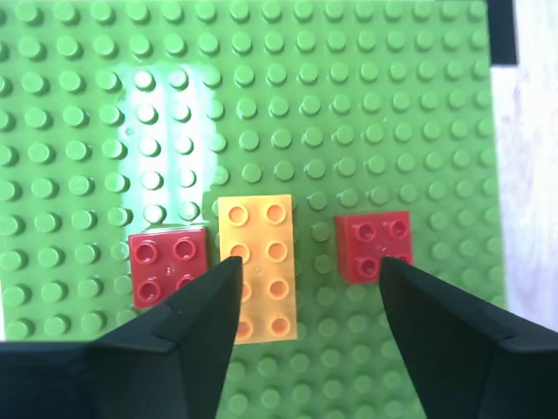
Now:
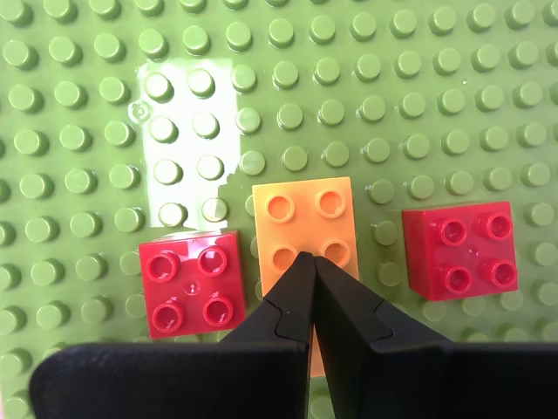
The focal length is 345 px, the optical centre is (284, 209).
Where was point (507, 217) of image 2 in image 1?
[405, 222]
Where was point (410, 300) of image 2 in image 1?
[338, 284]
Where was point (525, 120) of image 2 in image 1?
[428, 149]
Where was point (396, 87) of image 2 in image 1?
[332, 121]
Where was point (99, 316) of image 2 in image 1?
[93, 292]
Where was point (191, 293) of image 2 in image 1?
[167, 274]
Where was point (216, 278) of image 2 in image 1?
[187, 263]
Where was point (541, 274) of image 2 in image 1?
[437, 266]
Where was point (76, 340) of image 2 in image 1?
[72, 311]
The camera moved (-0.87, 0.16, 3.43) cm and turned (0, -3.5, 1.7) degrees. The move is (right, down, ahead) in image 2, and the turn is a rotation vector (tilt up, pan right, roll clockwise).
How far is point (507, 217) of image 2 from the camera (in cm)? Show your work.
Same point in image 1: (405, 222)
Lens distortion: small
Corrected for the turn = (405, 222) rotated by (0, 3.5, -1.7) degrees = (430, 218)
Shift in x = 430 - 507 = -77 px
Pixels from centre = 430 - 284 = 146 px
Depth = (focal length · move right - pixels from centre · move ahead) / shift = (345 · (-0.87) - 146 · 3.43) / (-77) = (-300.15 - 500.78) / (-77) = -800.93 / (-77) = 10.4 cm
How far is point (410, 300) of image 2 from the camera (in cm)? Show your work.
Same point in image 1: (338, 284)
Lens distortion: small
Corrected for the turn = (338, 284) rotated by (0, 3.5, -1.7) degrees = (362, 283)
Shift in x = 362 - 410 = -48 px
Pixels from centre = 362 - 284 = 78 px
Depth = (focal length · move right - pixels from centre · move ahead) / shift = (345 · (-0.87) - 78 · 3.43) / (-48) = (-300.15 - 267.54) / (-48) = -567.69 / (-48) = 11.8 cm
